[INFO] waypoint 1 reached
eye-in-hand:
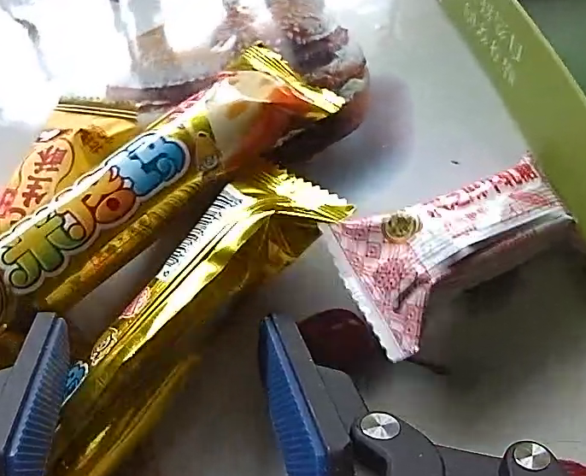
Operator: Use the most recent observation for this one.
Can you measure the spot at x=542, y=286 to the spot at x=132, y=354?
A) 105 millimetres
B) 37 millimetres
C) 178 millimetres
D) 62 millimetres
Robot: A
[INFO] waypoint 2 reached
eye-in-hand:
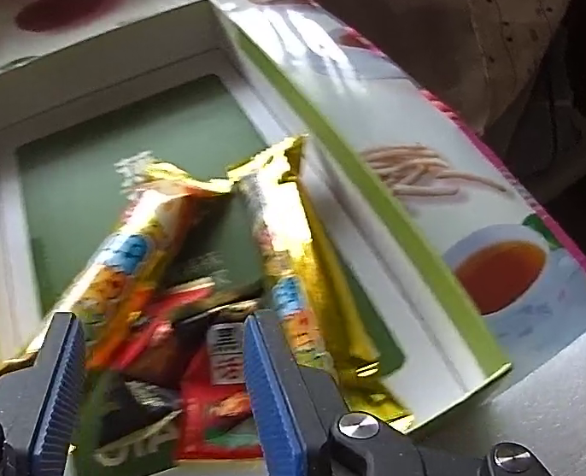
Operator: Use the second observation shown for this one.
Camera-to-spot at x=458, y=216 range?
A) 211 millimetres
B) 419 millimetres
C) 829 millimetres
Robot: A
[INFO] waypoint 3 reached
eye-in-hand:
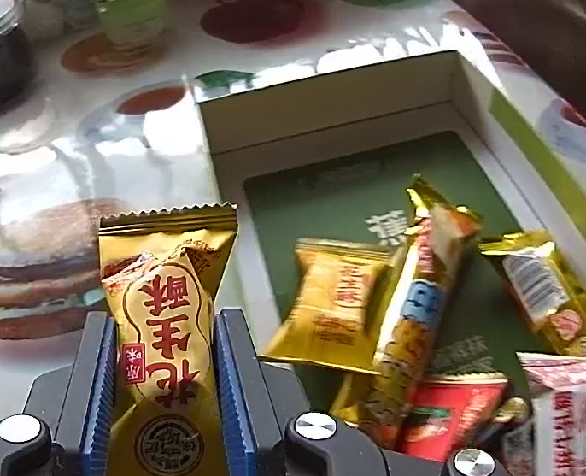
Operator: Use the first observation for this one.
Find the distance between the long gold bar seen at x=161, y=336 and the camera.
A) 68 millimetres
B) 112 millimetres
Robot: B
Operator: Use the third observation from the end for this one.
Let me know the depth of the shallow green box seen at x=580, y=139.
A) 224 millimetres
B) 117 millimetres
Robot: B
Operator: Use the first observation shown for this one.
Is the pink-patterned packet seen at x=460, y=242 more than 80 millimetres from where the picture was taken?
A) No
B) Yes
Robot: B
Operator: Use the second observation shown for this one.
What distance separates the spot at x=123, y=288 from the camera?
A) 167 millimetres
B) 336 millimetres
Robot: A
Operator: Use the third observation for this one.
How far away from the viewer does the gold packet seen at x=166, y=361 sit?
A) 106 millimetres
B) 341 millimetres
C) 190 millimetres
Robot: A
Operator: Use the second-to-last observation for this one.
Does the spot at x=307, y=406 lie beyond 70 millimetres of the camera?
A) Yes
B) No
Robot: A
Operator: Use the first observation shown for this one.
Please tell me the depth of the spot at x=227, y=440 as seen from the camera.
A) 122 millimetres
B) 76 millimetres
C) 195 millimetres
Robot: A
